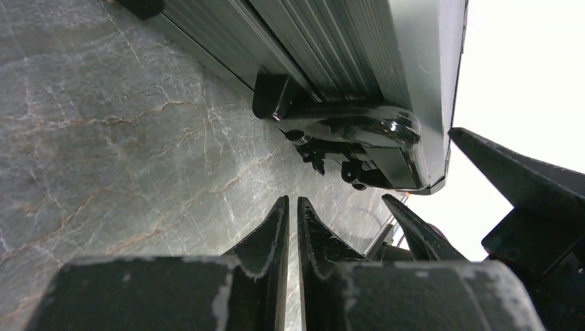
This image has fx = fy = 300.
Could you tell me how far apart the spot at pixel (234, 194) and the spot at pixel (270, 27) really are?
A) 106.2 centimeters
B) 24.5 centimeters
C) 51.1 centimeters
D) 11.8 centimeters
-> D)
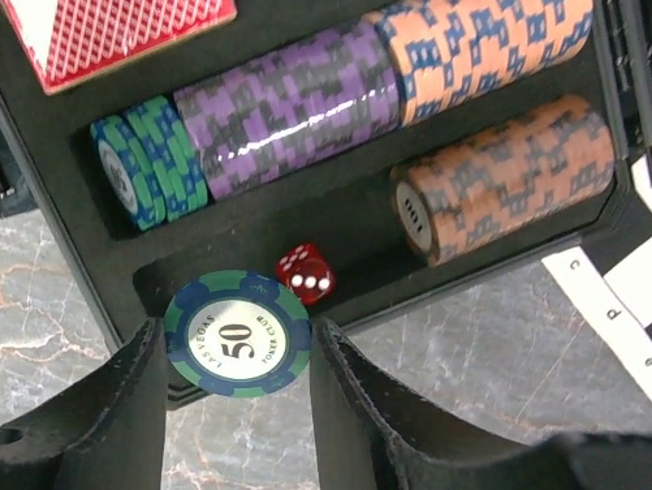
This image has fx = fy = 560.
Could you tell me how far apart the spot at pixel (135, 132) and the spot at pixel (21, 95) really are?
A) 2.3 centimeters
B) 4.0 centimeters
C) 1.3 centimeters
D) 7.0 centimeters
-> B)
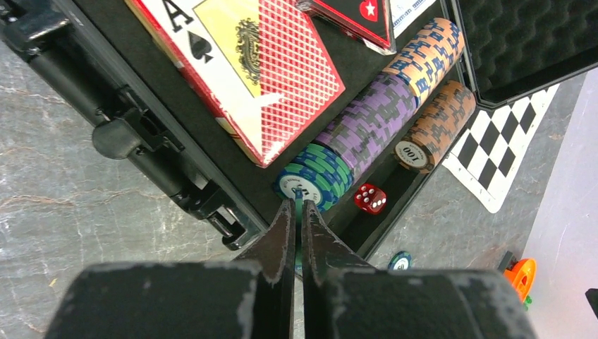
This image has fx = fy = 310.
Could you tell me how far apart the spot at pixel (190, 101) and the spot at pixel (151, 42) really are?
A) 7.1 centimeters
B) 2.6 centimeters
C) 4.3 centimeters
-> B)
